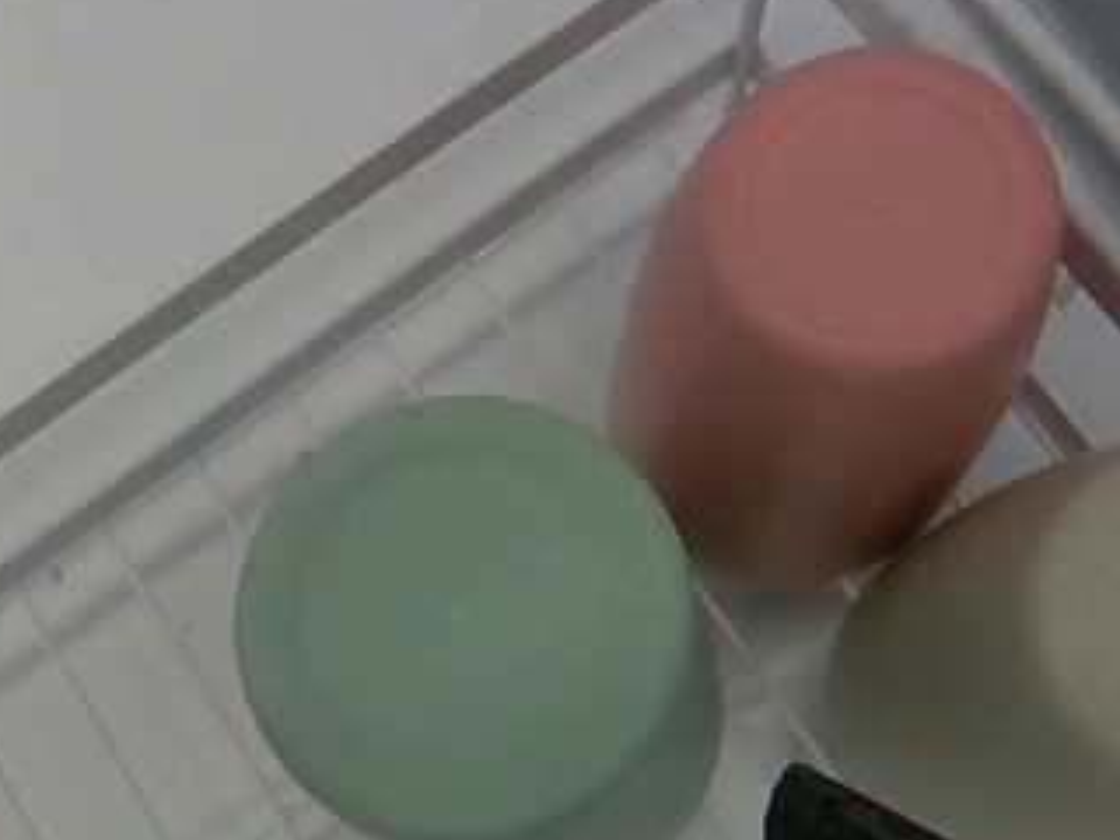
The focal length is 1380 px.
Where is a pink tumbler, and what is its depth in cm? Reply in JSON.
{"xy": [848, 267], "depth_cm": 20.3}
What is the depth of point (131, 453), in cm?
38.1
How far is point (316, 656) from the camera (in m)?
0.184
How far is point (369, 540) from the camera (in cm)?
18.6
